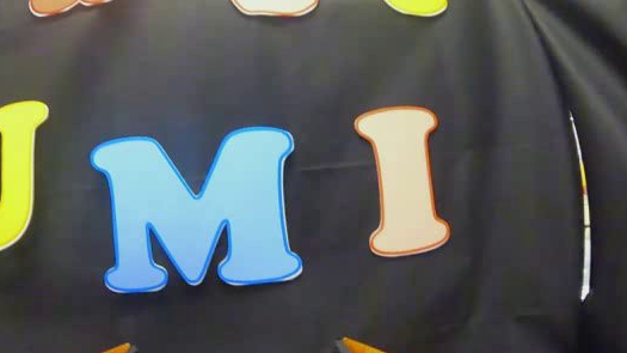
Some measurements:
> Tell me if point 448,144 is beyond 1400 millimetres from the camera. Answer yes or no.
No.
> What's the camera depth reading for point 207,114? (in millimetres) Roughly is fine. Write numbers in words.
Six hundred seven millimetres.
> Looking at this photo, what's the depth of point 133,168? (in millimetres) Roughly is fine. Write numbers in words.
Five hundred sixty-nine millimetres.
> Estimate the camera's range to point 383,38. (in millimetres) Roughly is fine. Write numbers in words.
Seven hundred two millimetres.
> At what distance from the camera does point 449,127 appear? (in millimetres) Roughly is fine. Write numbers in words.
Seven hundred four millimetres.
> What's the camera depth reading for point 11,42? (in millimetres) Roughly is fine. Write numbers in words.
Five hundred twenty-three millimetres.
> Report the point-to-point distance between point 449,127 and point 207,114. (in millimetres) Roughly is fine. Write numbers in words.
Four hundred fifty-two millimetres.
